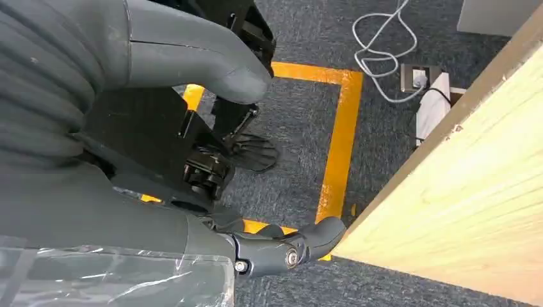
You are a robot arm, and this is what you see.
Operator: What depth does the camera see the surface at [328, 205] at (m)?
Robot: approximately 0.771 m
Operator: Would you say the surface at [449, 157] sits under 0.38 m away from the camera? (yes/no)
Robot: yes
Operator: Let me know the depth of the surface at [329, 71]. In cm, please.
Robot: approximately 94.8 cm
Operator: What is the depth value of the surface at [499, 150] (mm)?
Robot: approximately 153 mm
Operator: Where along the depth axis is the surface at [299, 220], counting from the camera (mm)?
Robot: approximately 756 mm
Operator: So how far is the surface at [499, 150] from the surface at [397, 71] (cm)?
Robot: approximately 89.6 cm
